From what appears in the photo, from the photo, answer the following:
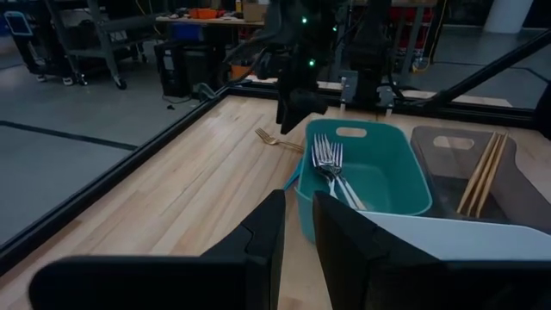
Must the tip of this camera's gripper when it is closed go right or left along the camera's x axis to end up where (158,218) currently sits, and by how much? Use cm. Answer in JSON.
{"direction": "left", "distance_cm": 17.1}

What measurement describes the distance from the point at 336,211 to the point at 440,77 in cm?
379.3

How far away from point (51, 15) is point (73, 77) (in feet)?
2.302

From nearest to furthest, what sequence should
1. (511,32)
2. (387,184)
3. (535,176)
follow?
(387,184), (535,176), (511,32)

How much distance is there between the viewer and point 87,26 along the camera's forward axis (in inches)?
130.88

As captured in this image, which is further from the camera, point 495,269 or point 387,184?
point 387,184

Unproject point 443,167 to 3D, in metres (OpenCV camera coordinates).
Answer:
(0.270, 0.016, 0.450)

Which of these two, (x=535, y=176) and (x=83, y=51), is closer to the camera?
(x=535, y=176)

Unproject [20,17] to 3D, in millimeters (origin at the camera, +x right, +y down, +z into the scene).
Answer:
(-2914, -1586, 3140)

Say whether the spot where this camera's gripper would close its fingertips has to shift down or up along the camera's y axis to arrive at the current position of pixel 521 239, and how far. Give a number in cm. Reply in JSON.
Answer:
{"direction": "down", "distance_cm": 5.1}

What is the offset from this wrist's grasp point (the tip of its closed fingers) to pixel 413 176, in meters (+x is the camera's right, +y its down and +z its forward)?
(0.161, 0.004, 0.239)

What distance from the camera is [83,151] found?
2.094 meters

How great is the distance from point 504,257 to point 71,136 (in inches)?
111.43

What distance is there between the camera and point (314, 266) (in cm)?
31.4

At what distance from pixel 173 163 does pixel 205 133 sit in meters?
0.117

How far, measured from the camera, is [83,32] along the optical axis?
334.6 cm

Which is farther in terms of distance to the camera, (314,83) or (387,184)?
(314,83)

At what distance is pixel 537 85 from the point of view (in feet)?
10.096

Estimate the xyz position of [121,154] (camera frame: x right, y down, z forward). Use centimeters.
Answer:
(-115.9, -2.2, 206.7)

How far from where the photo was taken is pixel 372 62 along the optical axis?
612mm

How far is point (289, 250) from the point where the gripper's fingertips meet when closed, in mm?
242

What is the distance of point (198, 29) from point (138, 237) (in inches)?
124.08

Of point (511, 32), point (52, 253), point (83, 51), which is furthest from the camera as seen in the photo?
point (511, 32)

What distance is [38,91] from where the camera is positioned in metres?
3.208

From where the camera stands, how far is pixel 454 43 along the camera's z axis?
14.162ft

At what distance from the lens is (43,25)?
323.8cm

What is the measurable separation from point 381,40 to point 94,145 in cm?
231.2
